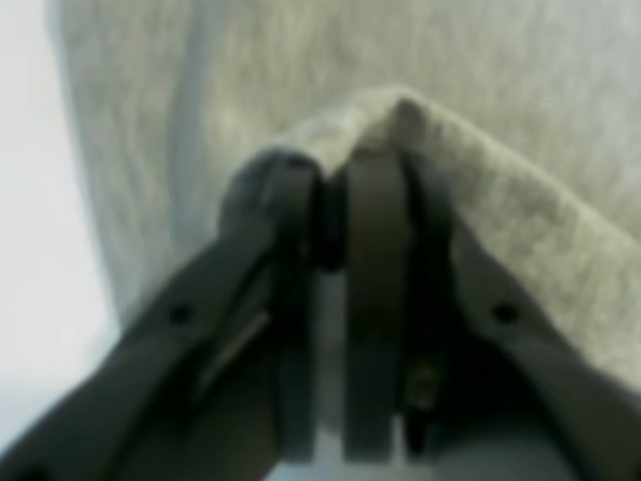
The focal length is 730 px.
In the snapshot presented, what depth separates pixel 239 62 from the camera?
0.827ft

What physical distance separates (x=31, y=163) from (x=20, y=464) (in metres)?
0.192

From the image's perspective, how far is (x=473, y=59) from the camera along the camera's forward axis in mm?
250

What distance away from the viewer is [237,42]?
25.6 centimetres

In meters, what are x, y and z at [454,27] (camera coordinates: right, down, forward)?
(0.048, -0.075, 0.256)

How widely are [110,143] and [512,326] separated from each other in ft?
0.608

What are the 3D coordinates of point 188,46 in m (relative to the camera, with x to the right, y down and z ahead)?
(-0.045, -0.068, 0.256)

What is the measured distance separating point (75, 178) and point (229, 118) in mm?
53

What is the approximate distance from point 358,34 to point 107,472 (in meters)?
0.216

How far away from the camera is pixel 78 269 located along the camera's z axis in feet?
0.734

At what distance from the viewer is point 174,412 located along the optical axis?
0.075m

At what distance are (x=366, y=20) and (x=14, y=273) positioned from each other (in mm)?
144

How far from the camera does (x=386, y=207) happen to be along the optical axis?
0.335ft

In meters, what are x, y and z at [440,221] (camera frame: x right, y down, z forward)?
(0.017, -0.003, 0.103)

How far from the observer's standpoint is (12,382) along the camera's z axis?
0.211 m

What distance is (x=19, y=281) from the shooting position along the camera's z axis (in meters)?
0.223

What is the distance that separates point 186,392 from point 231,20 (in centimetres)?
20.6

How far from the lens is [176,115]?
0.800ft
